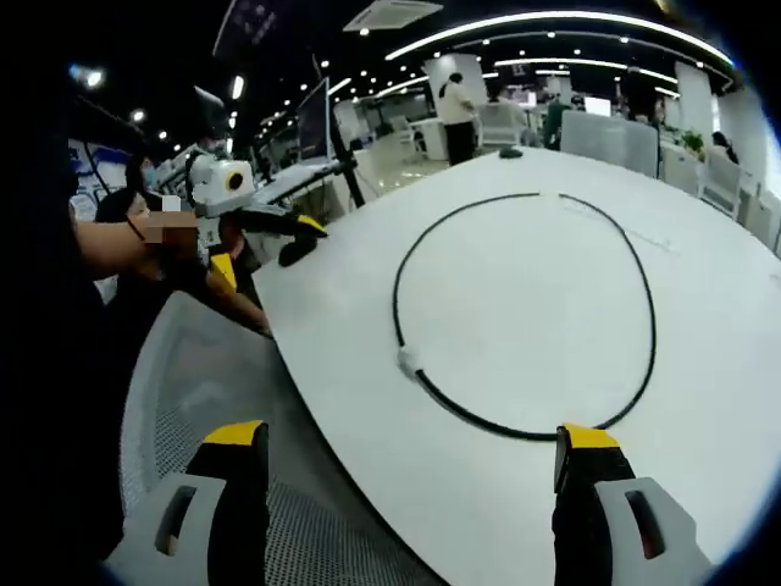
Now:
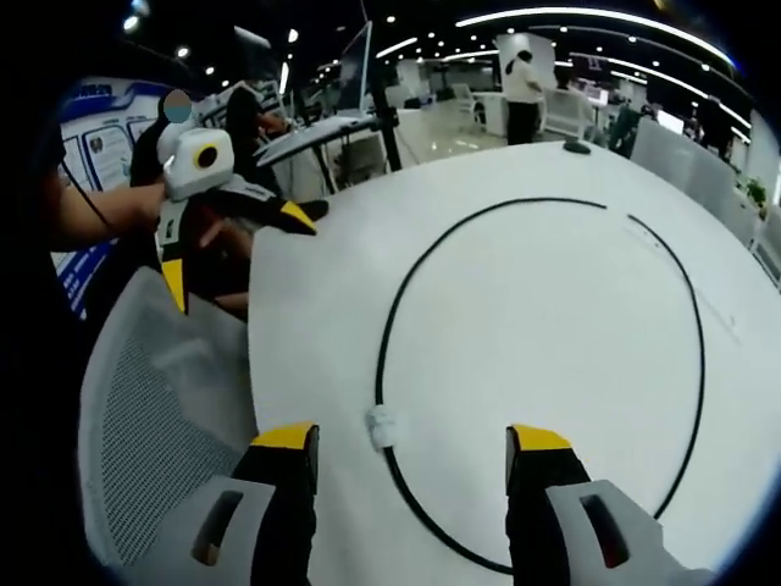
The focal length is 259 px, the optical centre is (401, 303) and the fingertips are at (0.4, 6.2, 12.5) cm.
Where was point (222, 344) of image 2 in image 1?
[251, 360]
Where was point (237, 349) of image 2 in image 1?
[267, 364]
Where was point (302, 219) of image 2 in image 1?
[316, 226]
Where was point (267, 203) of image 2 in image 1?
[284, 217]
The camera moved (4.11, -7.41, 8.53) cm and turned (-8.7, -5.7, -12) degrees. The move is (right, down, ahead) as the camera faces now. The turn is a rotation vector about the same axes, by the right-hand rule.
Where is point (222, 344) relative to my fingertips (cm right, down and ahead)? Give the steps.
In image 1: (251, 360)
Lens distortion: too large to triangulate
Estimated depth: about 26.5 cm
Right of the camera: about -22.5 cm
Down from the camera: about 5.2 cm
From the fingertips = (right, down, depth) - fingertips = (-22.5, 5.2, 26.5) - (0.4, 6.2, 12.5) = (-22.9, -1.0, 14.0) cm
Would closing now pinch that exact spot? no
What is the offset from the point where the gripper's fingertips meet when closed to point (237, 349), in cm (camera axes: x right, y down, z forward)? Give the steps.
In image 1: (267, 364)
Lens distortion: too large to triangulate
Estimated depth: about 27.9 cm
Right of the camera: about -21.1 cm
Down from the camera: about 5.9 cm
From the fingertips = (right, down, depth) - fingertips = (-21.1, 5.9, 27.9) - (0.4, 6.2, 12.5) = (-21.5, -0.3, 15.4) cm
Would closing now pinch that exact spot? no
